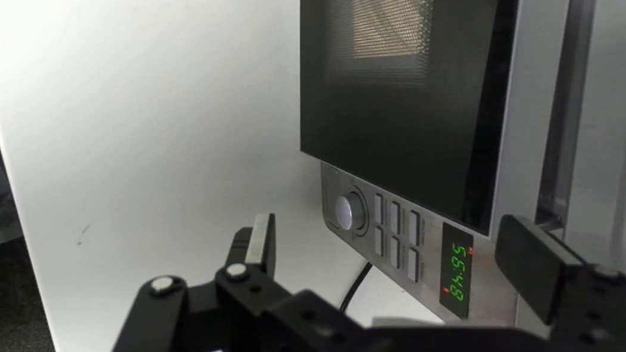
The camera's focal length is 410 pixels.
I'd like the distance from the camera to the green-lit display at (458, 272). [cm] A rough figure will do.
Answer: From the lens, the green-lit display at (458, 272) is about 25 cm away.
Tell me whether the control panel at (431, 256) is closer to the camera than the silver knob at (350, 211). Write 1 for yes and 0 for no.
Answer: 1
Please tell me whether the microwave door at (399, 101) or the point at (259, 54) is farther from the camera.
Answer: Of the microwave door at (399, 101) and the point at (259, 54), the camera is farther from the point at (259, 54).
